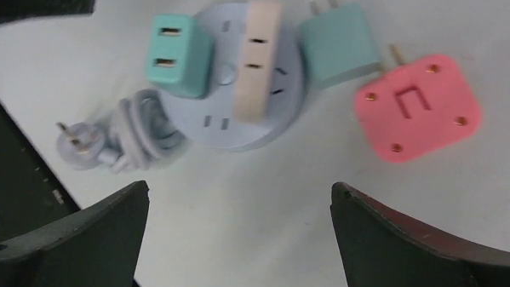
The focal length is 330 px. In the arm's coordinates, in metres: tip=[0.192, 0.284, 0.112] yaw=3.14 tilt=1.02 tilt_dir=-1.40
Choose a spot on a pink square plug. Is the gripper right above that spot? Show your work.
Pink square plug: at (420, 108)
Going straight down, the gripper lands at: (276, 188)
Gap right in the image ≈ 0.093 m
Gap up in the image ≈ 0.048 m
Image right, in the arm's axes = (cos(yaw), sin(yaw)) = (cos(3.14), sin(3.14)) = (-1.000, 0.002)
Image up, in the arm's axes = (-sin(yaw), cos(yaw)) = (-0.002, -1.000)
Move = gap right × image right + gap up × image up = 0.093 × (-1.000, 0.002) + 0.048 × (-0.002, -1.000) = (-0.093, -0.048) m
Target = tip + move = (0.192, 0.284) + (-0.093, -0.048) = (0.099, 0.236) m
Distance to move = √((-0.093)² + (-0.048)²) = 0.105 m
Lined up (within 0.02 m)? 0.105 ≥ 0.02, so no
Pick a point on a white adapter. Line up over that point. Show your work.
White adapter: at (206, 119)
Going straight down, the gripper lands at: (276, 188)
Gap right in the image ≈ -0.041 m
Gap up in the image ≈ 0.046 m
Image right, in the arm's axes = (cos(yaw), sin(yaw)) = (cos(3.14), sin(3.14)) = (-1.000, 0.002)
Image up, in the arm's axes = (-sin(yaw), cos(yaw)) = (-0.002, -1.000)
Move = gap right × image right + gap up × image up = -0.041 × (-1.000, 0.002) + 0.046 × (-0.002, -1.000) = (0.041, -0.046) m
Target = tip + move = (0.192, 0.284) + (0.041, -0.046) = (0.233, 0.238) m
Distance to move = √(0.041² + (-0.046)²) = 0.062 m
Lined up already (within 0.02 m)? 0.062 ≥ 0.02, so no
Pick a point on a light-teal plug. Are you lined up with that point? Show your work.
Light-teal plug: at (181, 47)
Going straight down, the gripper lands at: (276, 188)
Gap right in the image ≈ -0.038 m
Gap up in the image ≈ 0.077 m
Image right, in the arm's axes = (cos(yaw), sin(yaw)) = (cos(3.14), sin(3.14)) = (-1.000, 0.002)
Image up, in the arm's axes = (-sin(yaw), cos(yaw)) = (-0.002, -1.000)
Move = gap right × image right + gap up × image up = -0.038 × (-1.000, 0.002) + 0.077 × (-0.002, -1.000) = (0.038, -0.077) m
Target = tip + move = (0.192, 0.284) + (0.038, -0.077) = (0.230, 0.207) m
Distance to move = √(0.038² + (-0.077)²) = 0.086 m
Lined up (within 0.02 m)? 0.086 ≥ 0.02, so no
